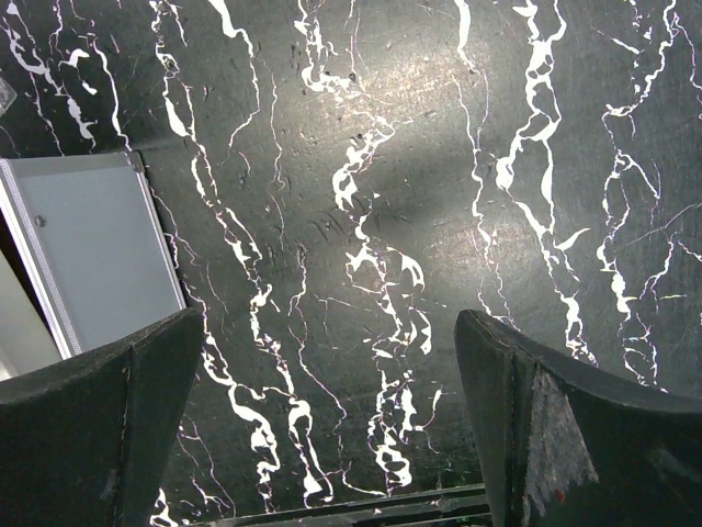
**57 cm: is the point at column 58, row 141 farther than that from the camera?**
No.

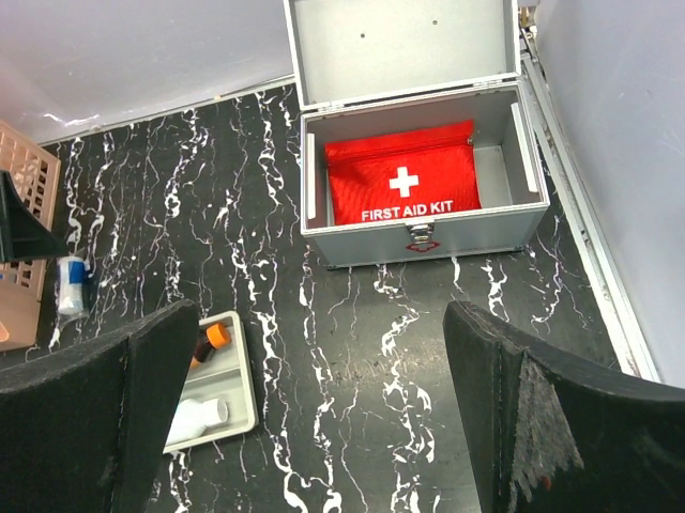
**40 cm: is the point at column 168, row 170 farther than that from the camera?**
Yes.

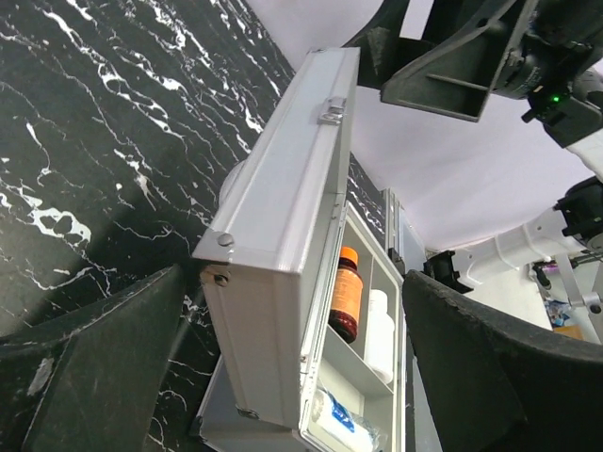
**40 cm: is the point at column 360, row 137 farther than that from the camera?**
Yes.

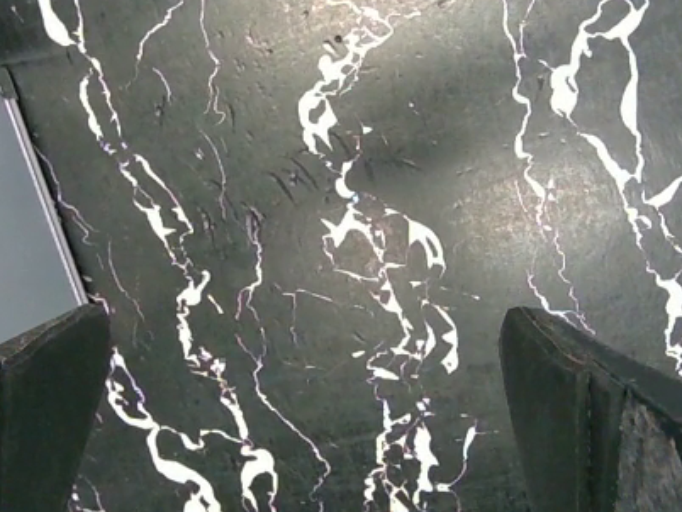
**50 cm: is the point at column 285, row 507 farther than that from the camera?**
No.

